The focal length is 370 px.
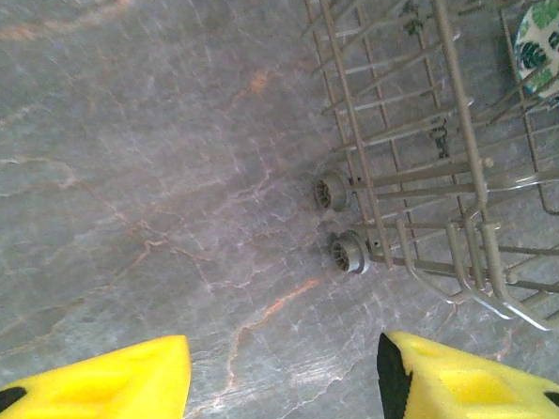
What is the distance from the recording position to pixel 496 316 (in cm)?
37.9

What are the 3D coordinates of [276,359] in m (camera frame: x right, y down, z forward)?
(-0.002, 0.119, 0.291)

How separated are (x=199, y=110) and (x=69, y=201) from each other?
11.2cm

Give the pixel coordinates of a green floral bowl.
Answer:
(544, 45)

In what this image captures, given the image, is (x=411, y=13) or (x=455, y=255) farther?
(x=411, y=13)

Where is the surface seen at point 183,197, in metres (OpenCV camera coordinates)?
(-0.071, -0.009, 0.273)

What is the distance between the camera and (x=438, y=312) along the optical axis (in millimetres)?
351

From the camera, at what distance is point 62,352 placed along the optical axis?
0.24 meters

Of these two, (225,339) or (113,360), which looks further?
(225,339)

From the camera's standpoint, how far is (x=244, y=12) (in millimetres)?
299

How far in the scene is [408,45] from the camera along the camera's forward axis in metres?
0.36

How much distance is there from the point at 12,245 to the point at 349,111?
0.761 ft

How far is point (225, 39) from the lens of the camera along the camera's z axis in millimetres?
291

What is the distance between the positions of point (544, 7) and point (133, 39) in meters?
0.38

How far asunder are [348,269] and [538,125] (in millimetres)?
308

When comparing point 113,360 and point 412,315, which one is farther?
point 412,315

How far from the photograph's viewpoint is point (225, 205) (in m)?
0.28

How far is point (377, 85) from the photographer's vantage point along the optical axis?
1.112 feet
